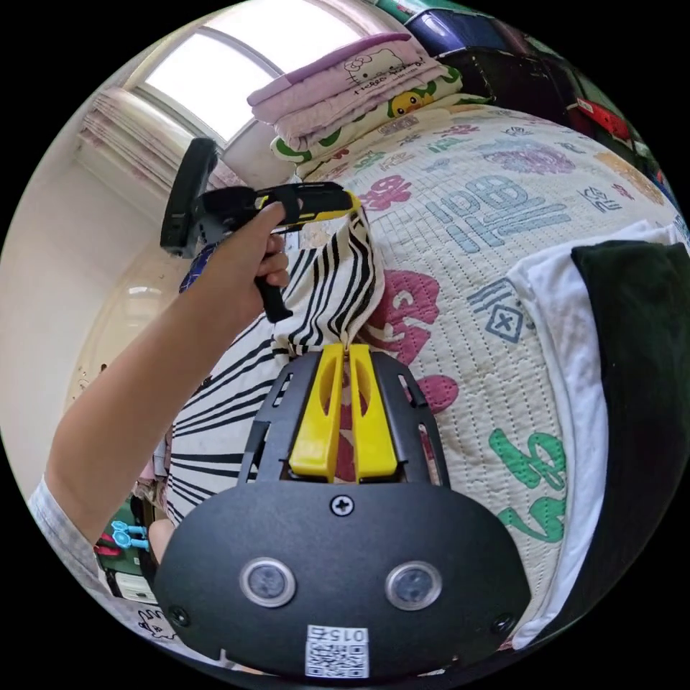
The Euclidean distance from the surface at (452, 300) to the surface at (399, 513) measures 22.4 centimeters.
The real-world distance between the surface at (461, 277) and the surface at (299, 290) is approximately 27.5 centimeters.
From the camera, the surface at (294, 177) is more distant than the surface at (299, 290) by 74.3 centimeters.
